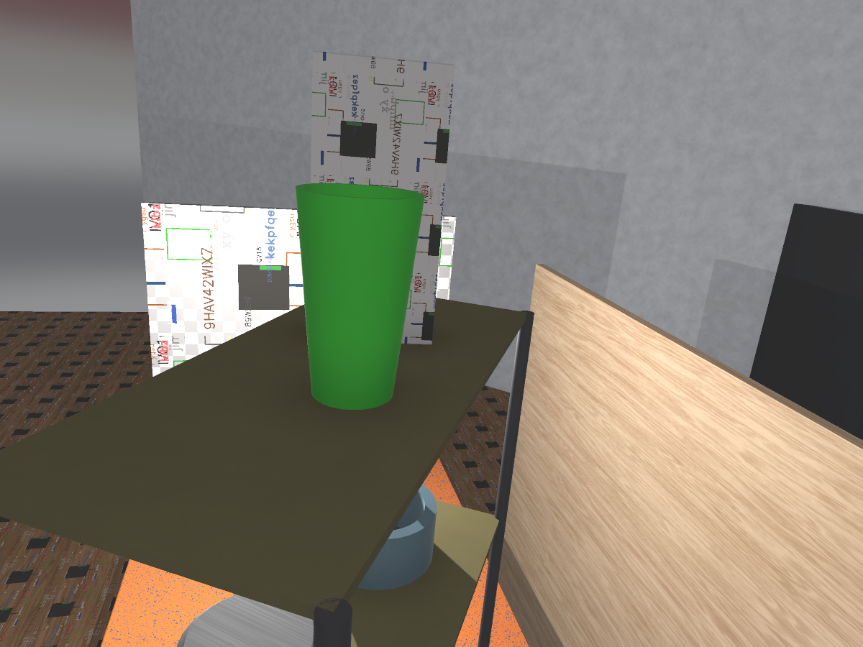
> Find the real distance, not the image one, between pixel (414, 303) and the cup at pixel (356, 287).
About 0.12 metres.
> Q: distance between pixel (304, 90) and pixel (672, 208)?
About 2.49 metres.
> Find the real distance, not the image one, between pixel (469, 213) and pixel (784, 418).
About 3.01 metres.
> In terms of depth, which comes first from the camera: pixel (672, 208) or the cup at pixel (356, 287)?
The cup at pixel (356, 287).
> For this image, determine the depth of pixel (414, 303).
About 0.42 metres.
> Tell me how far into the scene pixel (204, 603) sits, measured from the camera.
About 1.00 metres.
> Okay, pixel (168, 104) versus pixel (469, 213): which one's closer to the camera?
Pixel (469, 213).
